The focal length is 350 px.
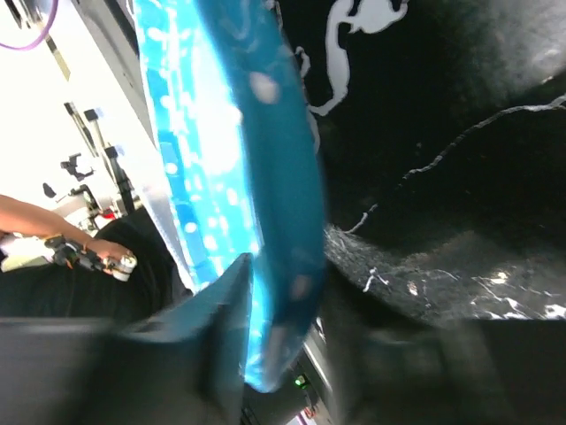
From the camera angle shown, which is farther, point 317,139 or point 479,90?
point 317,139

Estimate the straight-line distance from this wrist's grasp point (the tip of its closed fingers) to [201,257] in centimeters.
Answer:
11.0

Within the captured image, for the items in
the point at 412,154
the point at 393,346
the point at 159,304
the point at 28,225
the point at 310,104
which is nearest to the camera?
the point at 393,346

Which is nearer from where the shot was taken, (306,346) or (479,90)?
(479,90)

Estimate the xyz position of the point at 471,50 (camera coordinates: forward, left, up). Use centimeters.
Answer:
(9.3, -5.0, 4.5)

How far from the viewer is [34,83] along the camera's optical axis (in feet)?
7.460

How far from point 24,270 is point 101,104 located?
51.4 cm

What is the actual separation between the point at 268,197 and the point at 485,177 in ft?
0.221

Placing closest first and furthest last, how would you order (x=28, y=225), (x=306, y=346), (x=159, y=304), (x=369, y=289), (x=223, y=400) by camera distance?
(x=223, y=400)
(x=369, y=289)
(x=306, y=346)
(x=28, y=225)
(x=159, y=304)

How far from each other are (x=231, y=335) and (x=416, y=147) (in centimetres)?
8.9

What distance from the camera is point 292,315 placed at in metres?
0.110

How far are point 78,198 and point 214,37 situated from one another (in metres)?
1.162

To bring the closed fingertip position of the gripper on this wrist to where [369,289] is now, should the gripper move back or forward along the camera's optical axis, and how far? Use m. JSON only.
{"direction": "forward", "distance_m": 0.041}

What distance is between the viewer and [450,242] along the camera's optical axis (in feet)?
0.423

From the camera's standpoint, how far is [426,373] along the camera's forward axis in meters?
0.043

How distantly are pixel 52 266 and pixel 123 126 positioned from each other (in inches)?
21.84

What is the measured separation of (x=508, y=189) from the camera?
4.02 inches

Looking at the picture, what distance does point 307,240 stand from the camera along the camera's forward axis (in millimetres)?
106

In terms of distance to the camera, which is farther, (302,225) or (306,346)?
(306,346)

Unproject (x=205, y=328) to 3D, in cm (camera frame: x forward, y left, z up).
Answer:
(7.3, 1.7, -2.4)

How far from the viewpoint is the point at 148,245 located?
1.019m

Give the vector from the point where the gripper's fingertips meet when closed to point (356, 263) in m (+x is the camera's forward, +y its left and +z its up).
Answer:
(0.039, -0.040, -0.006)

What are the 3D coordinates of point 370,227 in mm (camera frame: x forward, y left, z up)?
(165, -40, -6)

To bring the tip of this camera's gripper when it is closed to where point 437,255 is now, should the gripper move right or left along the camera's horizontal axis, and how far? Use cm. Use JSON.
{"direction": "right", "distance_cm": 6.2}

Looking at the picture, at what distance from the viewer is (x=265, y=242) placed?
3.87 inches

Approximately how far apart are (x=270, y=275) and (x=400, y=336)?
4.7 cm

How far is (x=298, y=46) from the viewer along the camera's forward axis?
14.9 centimetres
